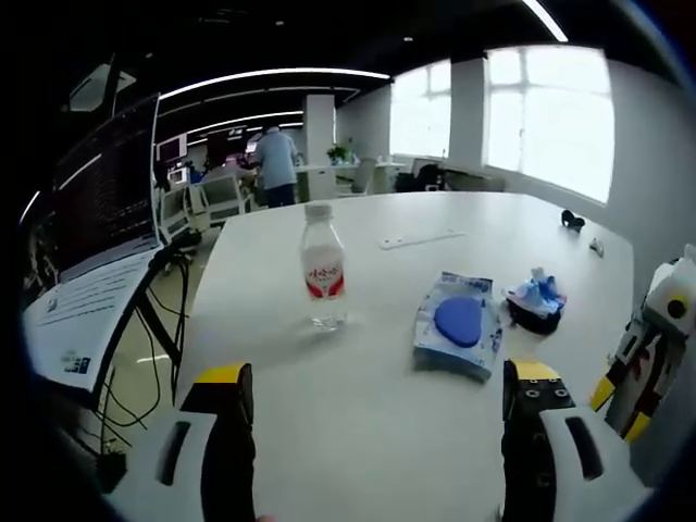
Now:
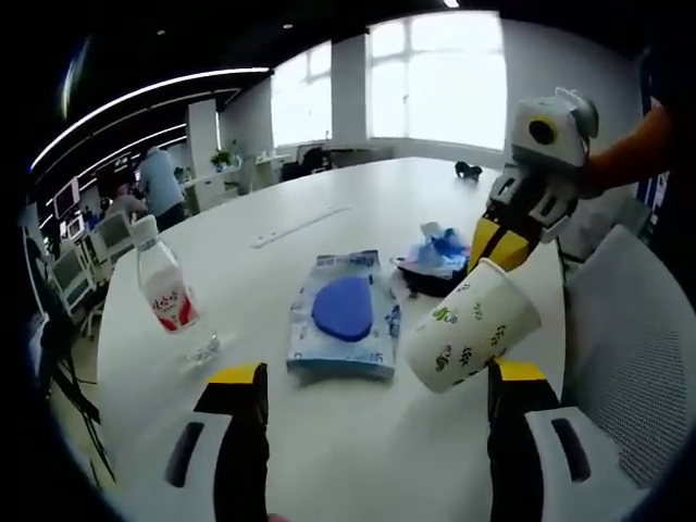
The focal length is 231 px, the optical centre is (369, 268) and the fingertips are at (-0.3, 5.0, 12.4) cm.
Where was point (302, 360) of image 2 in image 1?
[426, 349]
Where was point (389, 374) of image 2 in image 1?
[486, 377]
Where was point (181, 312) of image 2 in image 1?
[332, 285]
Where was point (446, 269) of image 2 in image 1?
[543, 310]
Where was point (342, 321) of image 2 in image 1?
[457, 329]
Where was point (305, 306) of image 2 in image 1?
[429, 310]
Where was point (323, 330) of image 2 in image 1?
[442, 332]
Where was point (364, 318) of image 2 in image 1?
[474, 332]
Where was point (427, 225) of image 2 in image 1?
[536, 270]
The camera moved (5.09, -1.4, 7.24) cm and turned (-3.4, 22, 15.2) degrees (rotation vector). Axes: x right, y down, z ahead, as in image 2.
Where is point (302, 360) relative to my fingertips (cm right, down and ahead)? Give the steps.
Match in image 1: (426, 349)
Lens distortion: too large to triangulate
Depth by eye ~ 19.5 cm
Right of the camera ~ -6.2 cm
Down from the camera ~ 8.5 cm
From the fingertips = (right, down, depth) - fingertips = (-6.2, 8.5, 19.5) - (-0.3, 5.0, 12.4) = (-5.9, 3.5, 7.1) cm
Would the fingertips close on that exact spot? no
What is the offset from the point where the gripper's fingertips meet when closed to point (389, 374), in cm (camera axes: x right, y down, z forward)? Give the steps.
Match in image 1: (486, 377)
Lens distortion: too large to triangulate
Depth by eye ~ 20.1 cm
Right of the camera ~ 1.9 cm
Down from the camera ~ 10.0 cm
From the fingertips = (right, down, depth) - fingertips = (1.9, 10.0, 20.1) - (-0.3, 5.0, 12.4) = (2.2, 5.0, 7.7) cm
Would the fingertips close on that exact spot? no
